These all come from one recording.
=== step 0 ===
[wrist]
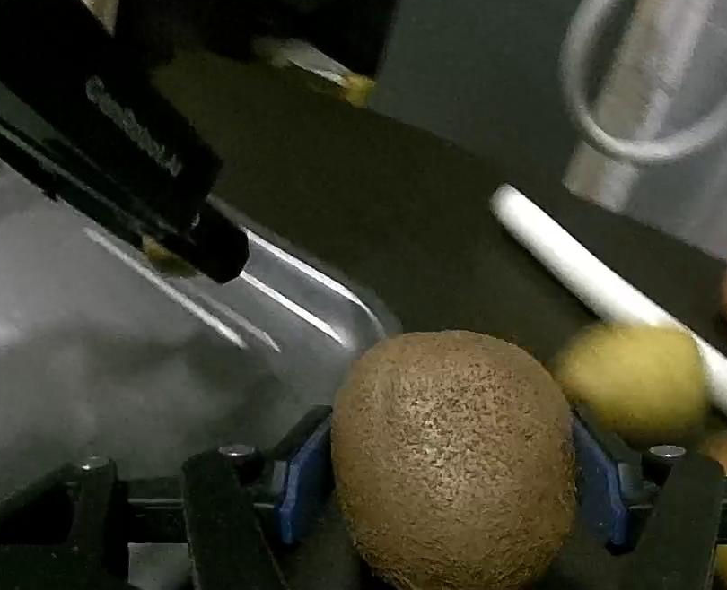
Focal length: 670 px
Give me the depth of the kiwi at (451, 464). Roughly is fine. Looks like 5 inches.
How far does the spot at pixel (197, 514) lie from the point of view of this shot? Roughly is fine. Estimated at 3 inches.
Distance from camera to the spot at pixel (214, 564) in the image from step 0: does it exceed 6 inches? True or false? False.
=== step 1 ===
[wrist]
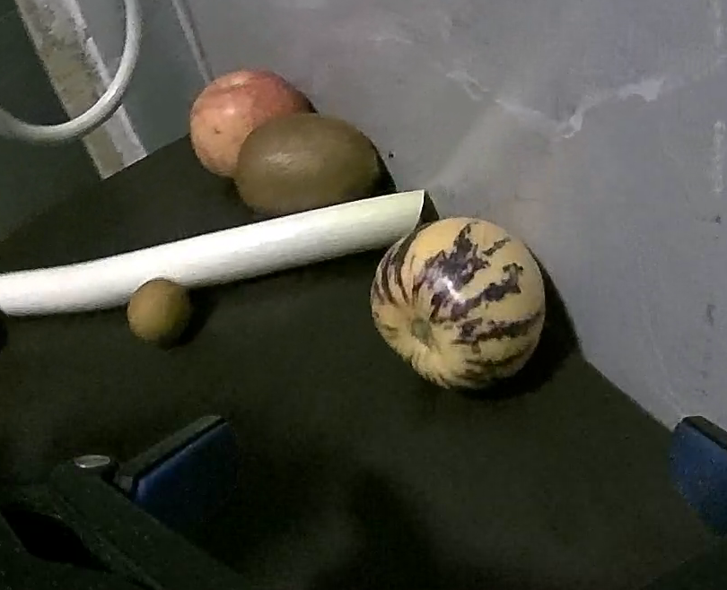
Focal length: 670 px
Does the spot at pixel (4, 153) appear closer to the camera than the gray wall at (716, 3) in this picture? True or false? False.
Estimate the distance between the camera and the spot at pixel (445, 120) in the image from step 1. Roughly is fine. I'd say 9 inches.
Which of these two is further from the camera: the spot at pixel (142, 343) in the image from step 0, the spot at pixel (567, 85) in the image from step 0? The spot at pixel (567, 85) in the image from step 0 is further away.
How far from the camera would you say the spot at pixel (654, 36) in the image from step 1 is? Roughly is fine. Close to 5 inches.
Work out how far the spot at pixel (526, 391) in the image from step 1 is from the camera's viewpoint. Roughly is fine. It's roughly 8 inches from the lens.
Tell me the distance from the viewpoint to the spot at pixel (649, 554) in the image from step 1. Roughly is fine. It's roughly 6 inches from the lens.
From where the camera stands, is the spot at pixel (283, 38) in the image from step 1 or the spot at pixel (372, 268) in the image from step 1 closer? That would be the spot at pixel (372, 268) in the image from step 1.
